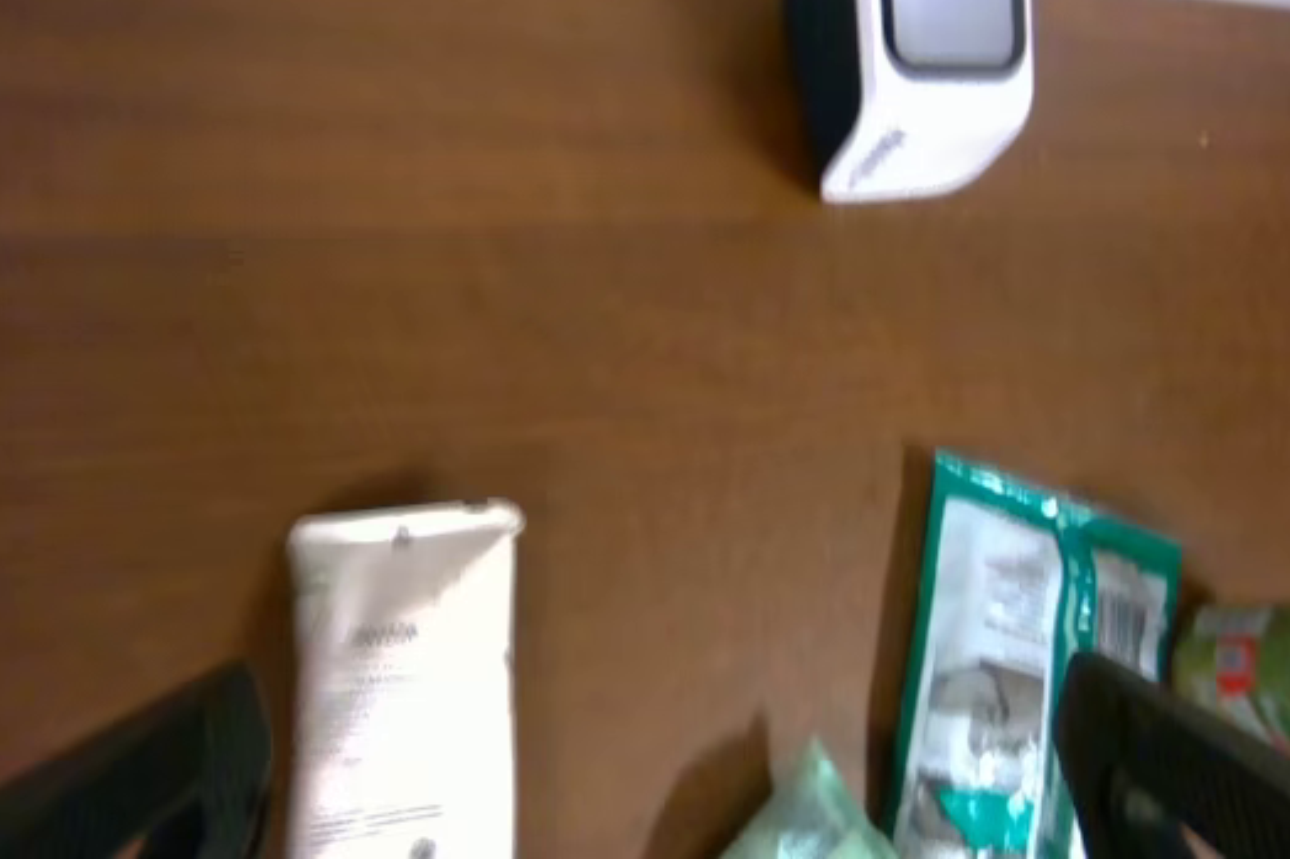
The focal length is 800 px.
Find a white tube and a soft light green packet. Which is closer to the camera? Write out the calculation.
White tube: at (404, 783), depth ≈ 23.3 cm
Soft light green packet: at (808, 823), depth ≈ 28.0 cm
Depths: 23.3 < 28.0
Closer to the camera: white tube
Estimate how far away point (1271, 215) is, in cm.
47.8
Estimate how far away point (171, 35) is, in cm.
29.1
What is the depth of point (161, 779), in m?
0.075
